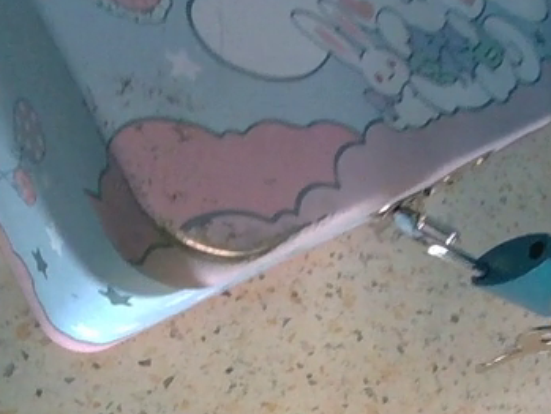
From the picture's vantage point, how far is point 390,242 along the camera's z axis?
217mm

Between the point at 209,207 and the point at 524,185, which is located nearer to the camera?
the point at 209,207

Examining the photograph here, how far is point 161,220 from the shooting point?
88mm

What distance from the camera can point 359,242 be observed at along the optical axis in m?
0.209

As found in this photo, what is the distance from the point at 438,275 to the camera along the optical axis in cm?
22.3

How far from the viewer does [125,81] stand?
94 mm

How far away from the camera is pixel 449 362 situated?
208mm

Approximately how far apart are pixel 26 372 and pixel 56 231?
0.047 metres

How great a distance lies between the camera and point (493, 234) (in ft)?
0.818

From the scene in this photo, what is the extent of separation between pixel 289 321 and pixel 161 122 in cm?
10.1

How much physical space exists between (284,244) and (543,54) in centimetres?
11.2

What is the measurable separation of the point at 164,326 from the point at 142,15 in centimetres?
8.7

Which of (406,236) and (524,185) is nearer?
(406,236)

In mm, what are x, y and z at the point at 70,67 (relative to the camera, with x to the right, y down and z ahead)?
(-30, -20, 92)

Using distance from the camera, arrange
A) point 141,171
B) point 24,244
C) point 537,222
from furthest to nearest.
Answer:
point 537,222 → point 24,244 → point 141,171

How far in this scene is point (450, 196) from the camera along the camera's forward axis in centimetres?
24.5

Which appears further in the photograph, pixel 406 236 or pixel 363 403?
pixel 406 236

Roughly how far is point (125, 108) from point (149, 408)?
0.087m

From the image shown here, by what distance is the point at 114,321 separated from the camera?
0.392ft

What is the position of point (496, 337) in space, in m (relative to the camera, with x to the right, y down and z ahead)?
(0.083, 0.049, 0.226)

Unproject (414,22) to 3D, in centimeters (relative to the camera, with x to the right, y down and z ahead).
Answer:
(3.2, -4.2, 14.1)

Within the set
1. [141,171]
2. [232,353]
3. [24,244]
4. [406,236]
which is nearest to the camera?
[141,171]

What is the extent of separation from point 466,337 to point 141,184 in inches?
6.44
